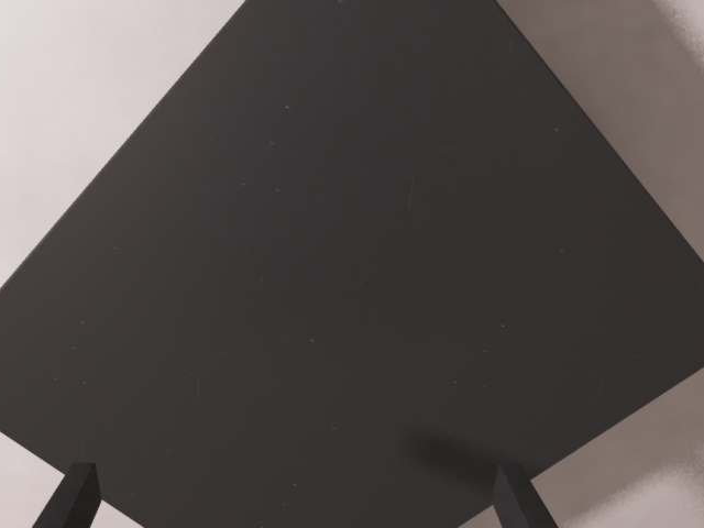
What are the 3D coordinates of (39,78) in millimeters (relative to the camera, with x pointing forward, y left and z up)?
(201, 119, 71)

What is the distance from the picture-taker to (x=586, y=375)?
179 millimetres

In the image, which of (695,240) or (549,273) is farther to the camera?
(695,240)

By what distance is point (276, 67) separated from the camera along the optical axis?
0.14 meters

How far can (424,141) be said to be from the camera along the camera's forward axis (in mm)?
148

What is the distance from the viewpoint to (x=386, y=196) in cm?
15.3

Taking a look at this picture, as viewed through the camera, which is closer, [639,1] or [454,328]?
[454,328]

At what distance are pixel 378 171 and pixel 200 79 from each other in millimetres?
53

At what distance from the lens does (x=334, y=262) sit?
0.16 meters

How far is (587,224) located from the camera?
159 millimetres

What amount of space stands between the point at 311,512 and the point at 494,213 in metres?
0.12

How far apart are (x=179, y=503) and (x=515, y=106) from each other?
172 mm

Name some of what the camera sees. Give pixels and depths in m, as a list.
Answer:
- box [343,282]: 0.163 m

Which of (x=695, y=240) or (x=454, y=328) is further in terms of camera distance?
(x=695, y=240)

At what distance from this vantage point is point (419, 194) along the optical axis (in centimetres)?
15.3

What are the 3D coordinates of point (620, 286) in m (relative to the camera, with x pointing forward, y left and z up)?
(0.167, -0.079, -0.007)

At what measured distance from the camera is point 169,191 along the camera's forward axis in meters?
0.15

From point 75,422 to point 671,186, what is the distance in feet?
0.80
